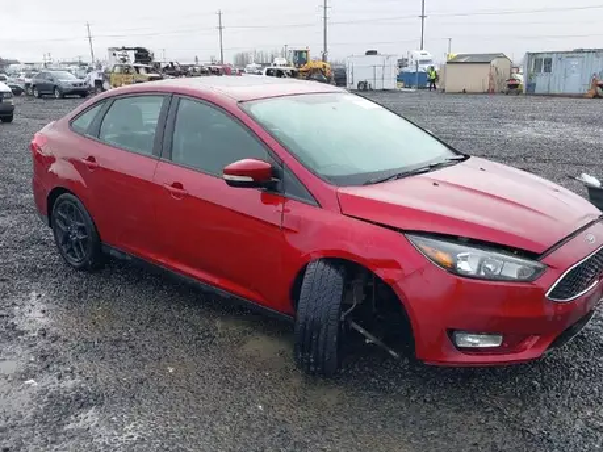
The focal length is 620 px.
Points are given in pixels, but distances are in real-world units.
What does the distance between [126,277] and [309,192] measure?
239 centimetres

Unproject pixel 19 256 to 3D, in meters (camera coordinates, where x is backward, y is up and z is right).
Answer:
(-5.93, -0.29, -2.68)

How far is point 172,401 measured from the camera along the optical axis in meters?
3.36

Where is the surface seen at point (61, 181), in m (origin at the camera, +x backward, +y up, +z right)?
(-5.19, 0.36, -1.99)

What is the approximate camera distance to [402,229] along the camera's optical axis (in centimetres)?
318

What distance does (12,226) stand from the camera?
7056mm

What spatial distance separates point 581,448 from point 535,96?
3715 cm

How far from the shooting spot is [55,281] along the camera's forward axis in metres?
5.24

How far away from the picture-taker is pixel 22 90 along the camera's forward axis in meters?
41.9

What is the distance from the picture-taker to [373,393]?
3396mm

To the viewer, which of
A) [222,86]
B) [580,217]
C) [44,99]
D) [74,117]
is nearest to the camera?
[580,217]

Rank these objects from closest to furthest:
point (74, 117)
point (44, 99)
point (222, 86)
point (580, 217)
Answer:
point (580, 217)
point (222, 86)
point (74, 117)
point (44, 99)

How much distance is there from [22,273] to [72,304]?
0.99 meters

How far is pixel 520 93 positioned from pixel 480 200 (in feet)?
130

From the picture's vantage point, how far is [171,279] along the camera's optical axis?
450 cm

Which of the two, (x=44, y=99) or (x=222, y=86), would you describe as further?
(x=44, y=99)

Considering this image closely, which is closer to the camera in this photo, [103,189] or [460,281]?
[460,281]

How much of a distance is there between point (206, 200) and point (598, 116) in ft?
68.7

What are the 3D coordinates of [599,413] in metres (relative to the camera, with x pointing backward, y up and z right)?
(-3.18, -0.96, 1.53)

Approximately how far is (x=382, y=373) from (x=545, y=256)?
44.9 inches

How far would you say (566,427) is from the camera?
10.0 feet

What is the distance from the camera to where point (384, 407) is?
10.7 feet
